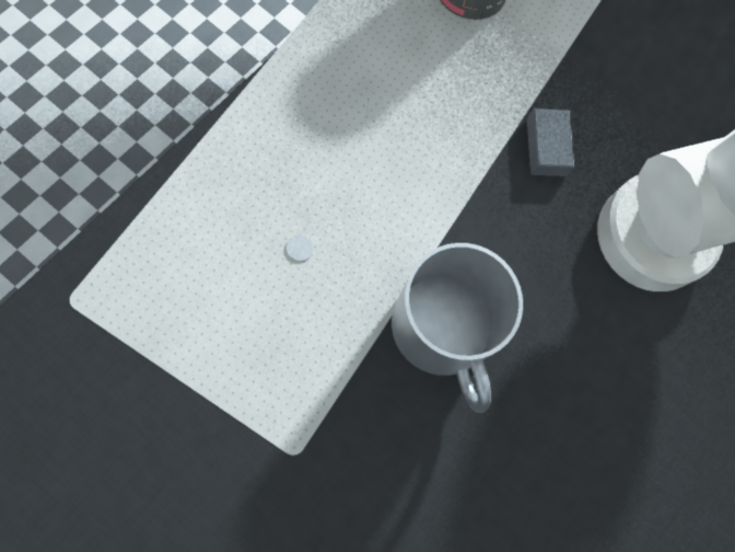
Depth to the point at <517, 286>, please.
19.6 inches.

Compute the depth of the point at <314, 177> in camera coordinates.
23.7 inches.

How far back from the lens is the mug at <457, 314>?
22.6 inches.

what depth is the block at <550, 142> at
23.8 inches.

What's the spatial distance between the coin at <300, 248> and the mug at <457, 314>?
5.8 inches.

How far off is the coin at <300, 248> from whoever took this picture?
22.8 inches.

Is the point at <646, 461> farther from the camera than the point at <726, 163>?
Yes.

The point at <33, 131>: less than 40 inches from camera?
No.

